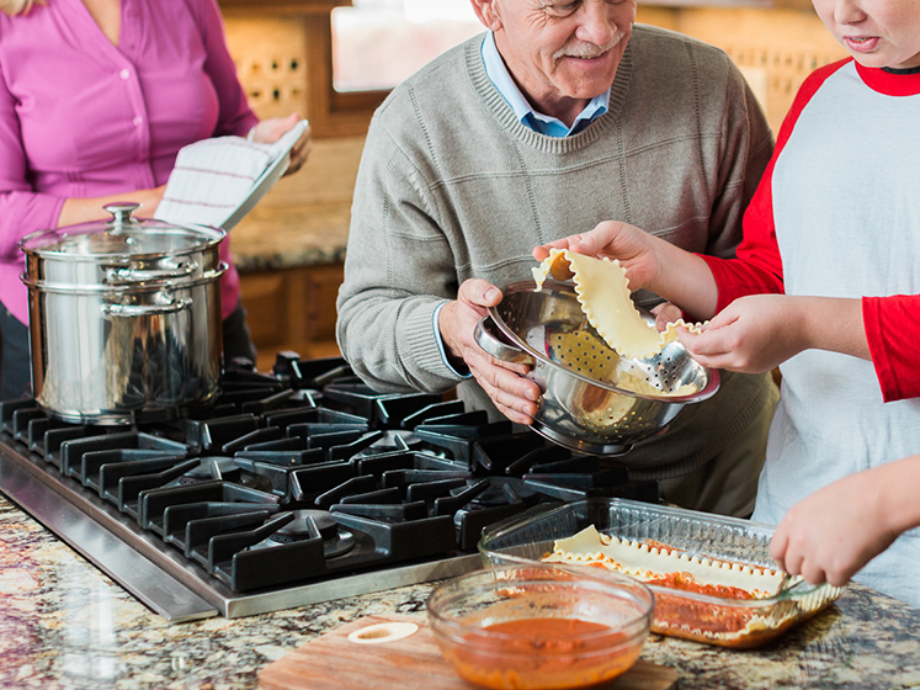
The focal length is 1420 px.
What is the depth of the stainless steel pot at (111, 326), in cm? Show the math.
Opposite edges: (124, 201), (124, 424)
Actual size ≈ 26.0 cm
Apparent size = 424 - 201 = 223 px
Depth = focal length · actual size / apparent size = 1420 · 26.0 / 223 = 165.6 cm
